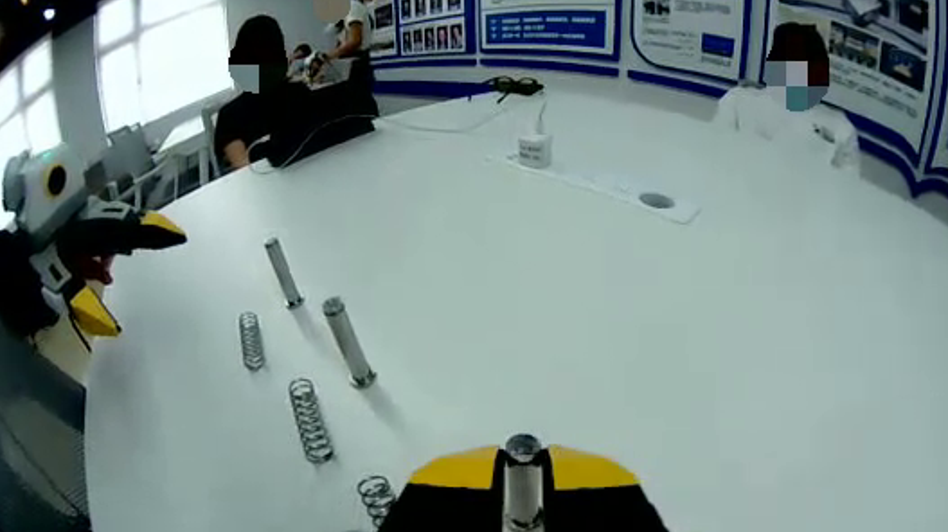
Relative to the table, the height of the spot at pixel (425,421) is 0.000 meters.
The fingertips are 0.046 meters off the table.
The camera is 0.169 meters above the table.
